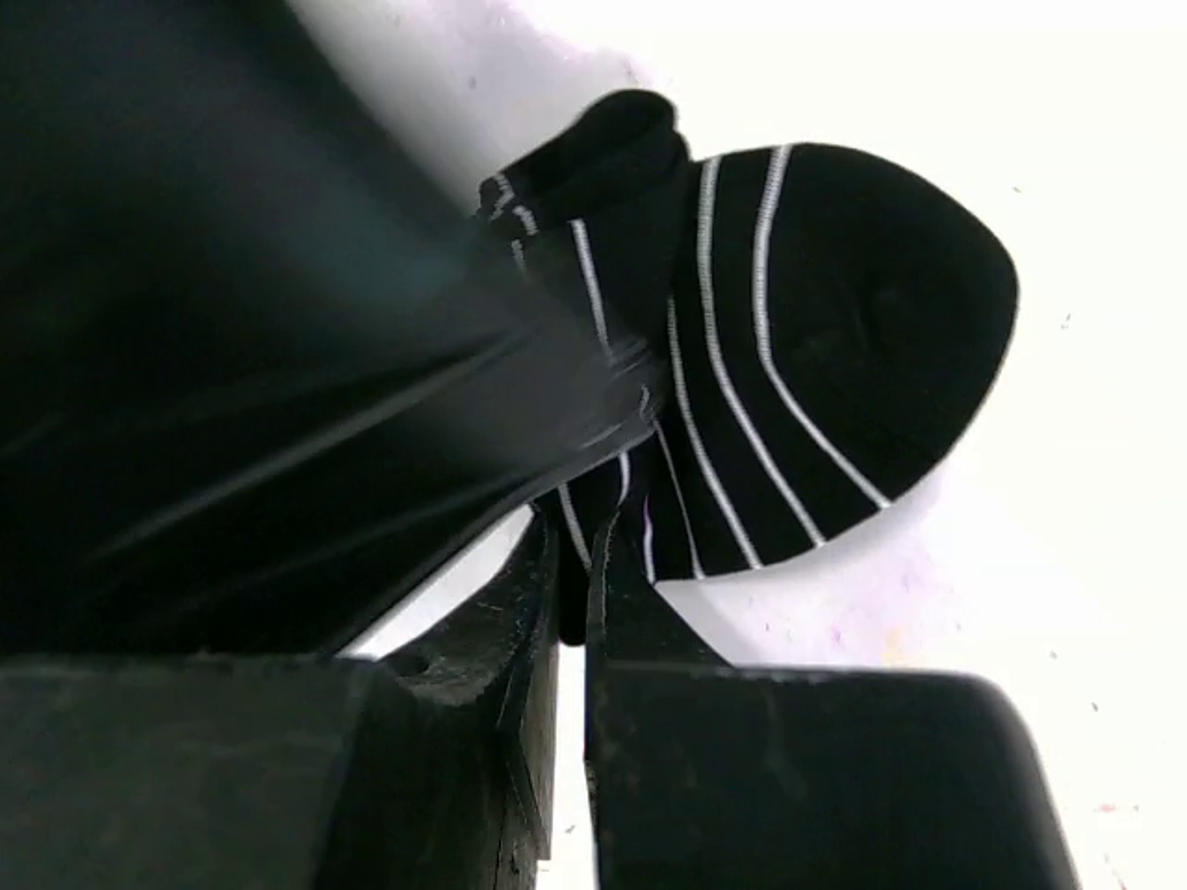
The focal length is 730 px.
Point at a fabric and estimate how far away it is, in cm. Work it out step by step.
Location: (826, 301)
Edge pixels: (727, 156), (814, 545)
Size in pixels = √((814 - 727)² + (545 - 156)²) = 399 px
Real size ≈ 7.7 cm
Distance from the camera = focal length · real size / size in pixels = 730 · 7.7 / 399 = 14.1 cm
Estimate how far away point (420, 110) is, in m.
0.158
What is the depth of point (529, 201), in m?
0.126
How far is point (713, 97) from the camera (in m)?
0.146
